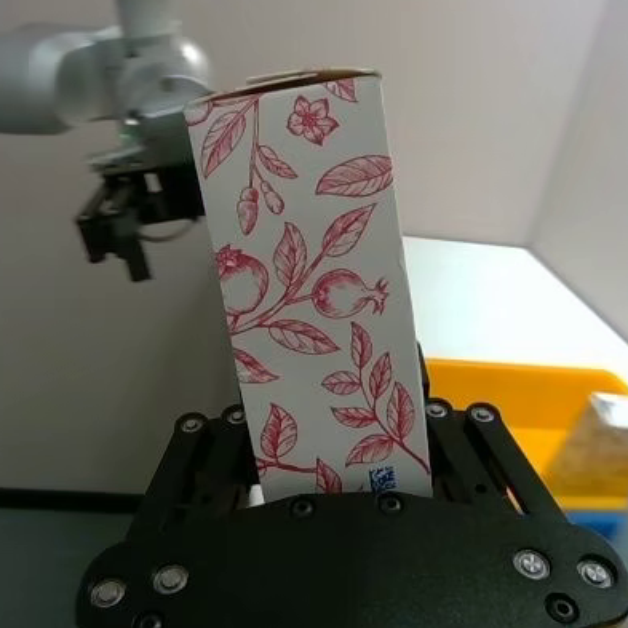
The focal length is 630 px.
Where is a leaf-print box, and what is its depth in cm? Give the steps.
Position in the image: (290, 149)
Edges: (223, 303), (405, 278)
Size in the image = sqrt((405 - 223)^2 + (303 - 278)^2) = 184 px
True size: about 3.9 cm
Depth = focal length * true size / size in the image = 630 * 3.9 / 184 = 13.4 cm
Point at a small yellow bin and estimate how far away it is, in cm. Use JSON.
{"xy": [542, 400], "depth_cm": 56.0}
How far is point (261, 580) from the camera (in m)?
0.106
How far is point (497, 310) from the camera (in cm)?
82.9
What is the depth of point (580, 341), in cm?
76.8
